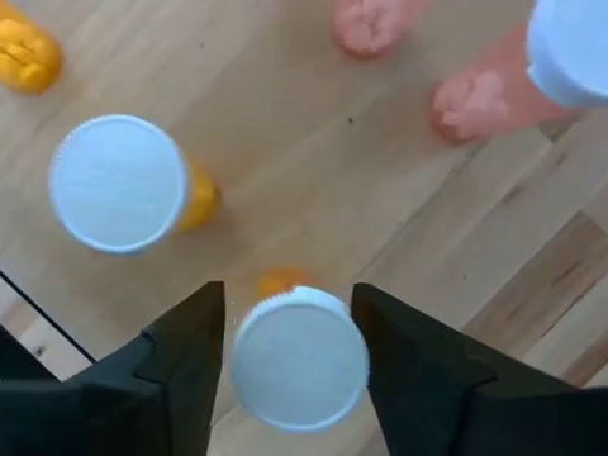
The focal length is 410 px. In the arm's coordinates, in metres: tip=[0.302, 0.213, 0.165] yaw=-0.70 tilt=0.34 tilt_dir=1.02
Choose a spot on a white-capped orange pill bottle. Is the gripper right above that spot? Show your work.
White-capped orange pill bottle: at (300, 359)
Going straight down, the gripper lands at: (296, 302)
Error right in the picture ~ 0.000 m
Error up in the picture ~ -0.004 m
Picture right, in the arm's axes = (cos(yaw), sin(yaw)) = (cos(-0.70), sin(-0.70)) = (0.765, -0.644)
Picture up, in the arm's axes = (-sin(yaw), cos(yaw)) = (0.644, 0.765)
Move = error right * picture right + error up * picture up = 0.000 * (0.765, -0.644) + (-0.004) * (0.644, 0.765) = (-0.003, -0.003) m
Target = tip + move = (0.302, 0.213) + (-0.003, -0.003) = (0.299, 0.210) m
Distance to move = sqrt((-0.003)**2 + (-0.003)**2) = 0.004 m
Lined up (within 0.02 m)? 0.004 < 0.02, so yes
